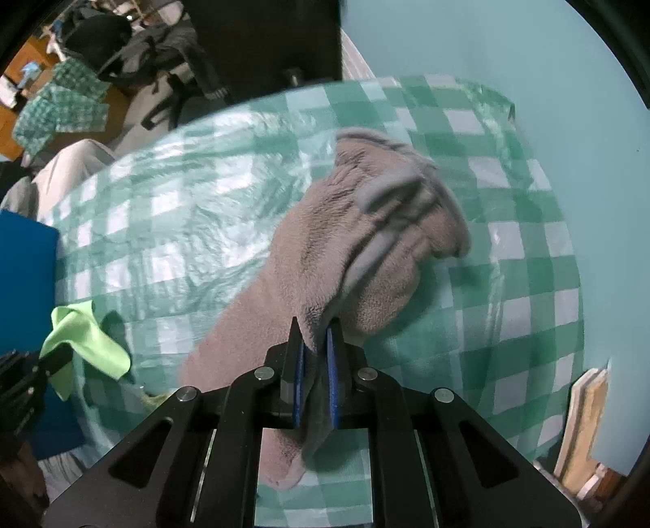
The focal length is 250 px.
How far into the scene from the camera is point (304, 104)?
0.612 feet

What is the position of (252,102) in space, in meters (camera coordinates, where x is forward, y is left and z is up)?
(0.194, 0.058, 0.151)

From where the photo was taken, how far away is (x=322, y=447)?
0.464 feet

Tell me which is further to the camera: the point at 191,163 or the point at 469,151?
the point at 191,163

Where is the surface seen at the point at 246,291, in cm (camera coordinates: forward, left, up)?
(15.2, 4.2, -1.7)

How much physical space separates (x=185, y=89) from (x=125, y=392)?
1434mm

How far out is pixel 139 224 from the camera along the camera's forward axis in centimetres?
18.8

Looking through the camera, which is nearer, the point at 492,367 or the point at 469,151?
the point at 492,367

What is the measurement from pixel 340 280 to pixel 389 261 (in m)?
0.03

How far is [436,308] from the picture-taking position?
0.491 feet

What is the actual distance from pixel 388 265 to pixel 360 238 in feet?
0.07

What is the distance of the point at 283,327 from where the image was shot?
13.5 cm

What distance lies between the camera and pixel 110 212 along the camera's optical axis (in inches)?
7.72

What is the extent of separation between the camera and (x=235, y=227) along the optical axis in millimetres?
175

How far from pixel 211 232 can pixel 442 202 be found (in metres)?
0.16

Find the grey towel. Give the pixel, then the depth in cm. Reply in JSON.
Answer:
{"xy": [345, 244], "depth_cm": 11.6}

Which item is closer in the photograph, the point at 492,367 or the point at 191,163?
the point at 492,367

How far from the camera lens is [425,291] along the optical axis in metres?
0.15
